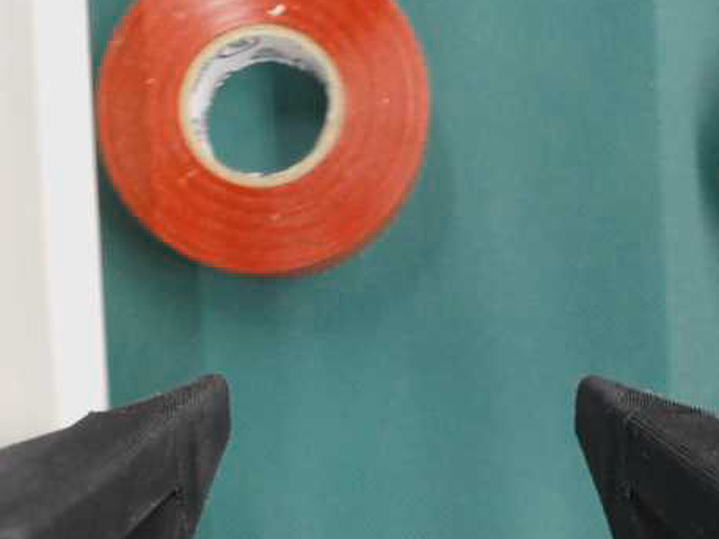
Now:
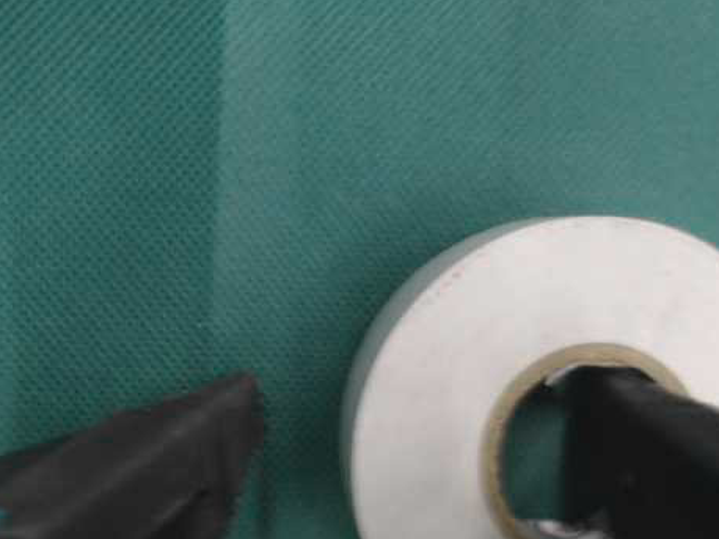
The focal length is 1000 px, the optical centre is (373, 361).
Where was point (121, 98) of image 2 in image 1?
out of view
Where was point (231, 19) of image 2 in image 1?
out of view
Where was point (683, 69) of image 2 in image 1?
out of view
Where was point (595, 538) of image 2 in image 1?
on the gripper
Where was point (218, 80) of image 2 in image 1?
out of view
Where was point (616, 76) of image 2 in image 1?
out of view
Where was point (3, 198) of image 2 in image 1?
[518, 19]
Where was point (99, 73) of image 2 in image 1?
out of view
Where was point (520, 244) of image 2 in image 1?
out of view
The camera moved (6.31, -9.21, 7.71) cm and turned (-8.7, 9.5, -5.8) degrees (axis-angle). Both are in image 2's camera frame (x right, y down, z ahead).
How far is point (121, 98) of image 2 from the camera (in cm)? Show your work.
In image 1: out of view, so can't triangulate
Depth ≈ 15.4 cm
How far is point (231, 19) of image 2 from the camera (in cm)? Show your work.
In image 1: out of view, so can't triangulate
Depth ≈ 15.5 cm
